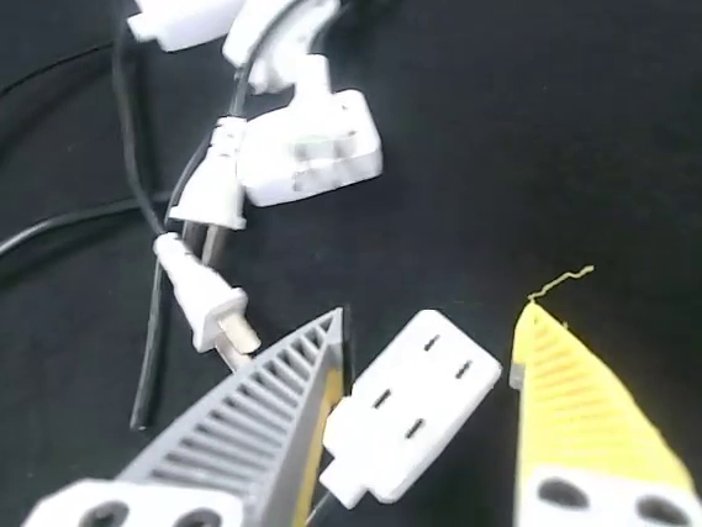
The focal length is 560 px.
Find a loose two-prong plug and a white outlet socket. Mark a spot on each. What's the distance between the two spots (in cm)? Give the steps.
Loose two-prong plug: at (202, 305), depth ≈ 17.2 cm
White outlet socket: at (412, 422), depth ≈ 15.6 cm
Gap in the image plane ≈ 7.0 cm
Depth gap = 17.2 - 15.6 = 1.6 cm
Distance = √(gap in the image plane² + depth gap²) = √(7.0² + 1.6²) = 7.2 cm
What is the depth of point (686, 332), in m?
0.190
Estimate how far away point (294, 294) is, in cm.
19.1
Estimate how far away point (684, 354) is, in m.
0.186
